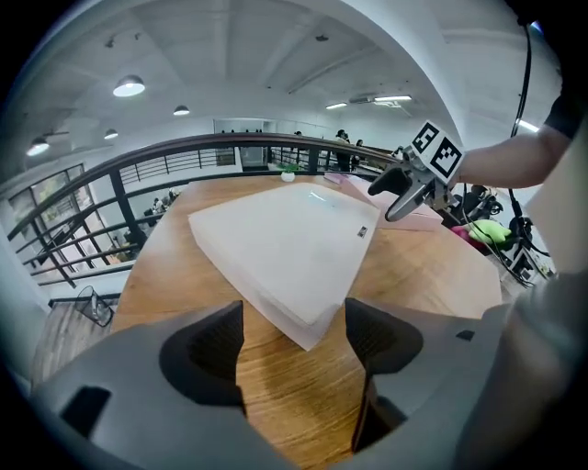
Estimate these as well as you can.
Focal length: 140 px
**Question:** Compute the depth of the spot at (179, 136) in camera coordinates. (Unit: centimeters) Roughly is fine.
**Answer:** 398

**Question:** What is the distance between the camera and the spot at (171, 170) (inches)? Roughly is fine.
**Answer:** 172

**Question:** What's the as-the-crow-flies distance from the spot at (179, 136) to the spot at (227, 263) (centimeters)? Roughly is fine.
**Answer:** 722

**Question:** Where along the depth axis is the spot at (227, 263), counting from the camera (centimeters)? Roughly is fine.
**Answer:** 14

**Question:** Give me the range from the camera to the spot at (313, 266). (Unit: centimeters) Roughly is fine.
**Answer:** 14

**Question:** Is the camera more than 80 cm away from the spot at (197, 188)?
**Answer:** Nope.

